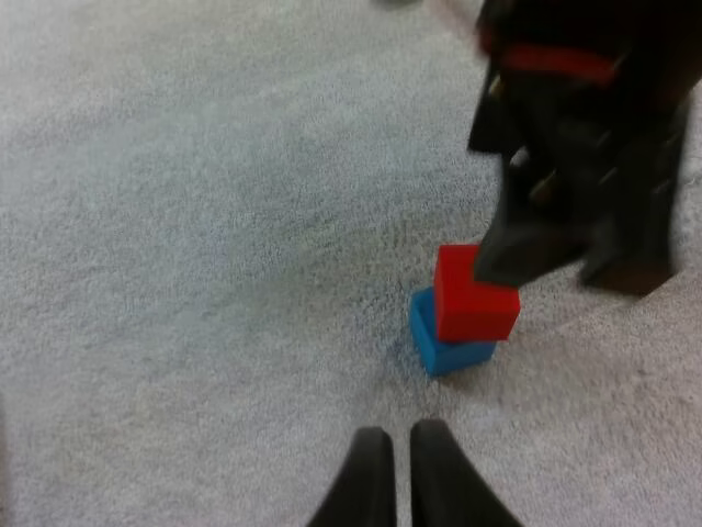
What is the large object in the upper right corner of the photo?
It looks like a dark, blurry robot arm or gripper seen up close.
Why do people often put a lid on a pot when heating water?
To make it boil faster
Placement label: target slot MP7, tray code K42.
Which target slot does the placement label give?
The target slot is MP7.
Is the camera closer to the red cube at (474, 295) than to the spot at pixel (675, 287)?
yes
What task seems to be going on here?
A robot seems to be stacking one block on top of another.
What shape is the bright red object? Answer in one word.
Cube
